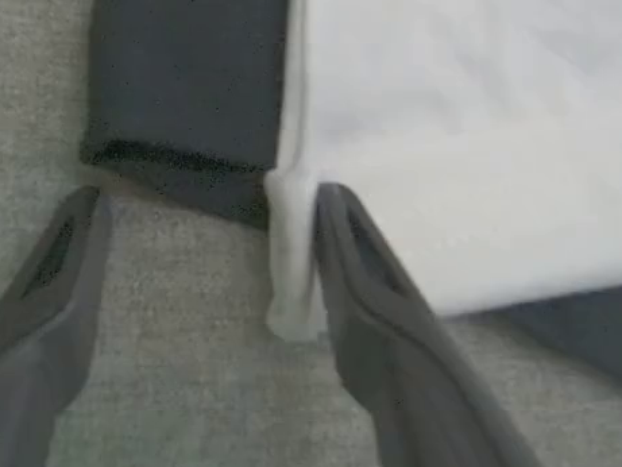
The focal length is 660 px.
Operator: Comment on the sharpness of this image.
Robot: The image is soft and somewhat blurry, with little fine detail.
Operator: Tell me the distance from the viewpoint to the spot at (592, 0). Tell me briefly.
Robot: It's about 16 centimeters away.
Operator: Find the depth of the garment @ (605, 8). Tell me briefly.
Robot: Approximately 16 centimeters.
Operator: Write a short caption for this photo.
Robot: A gripper at the edge of folded white cloth over dark cloth.
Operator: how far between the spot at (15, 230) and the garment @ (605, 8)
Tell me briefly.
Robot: Just about 14 centimeters.
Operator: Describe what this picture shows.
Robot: Two dark gripper fingers reach toward a white piece of folded fabric lying on top of dark fabric, all on a grey woven surface.
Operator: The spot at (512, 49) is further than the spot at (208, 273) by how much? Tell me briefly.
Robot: The spot at (512, 49) is farther by 4 centimeters.
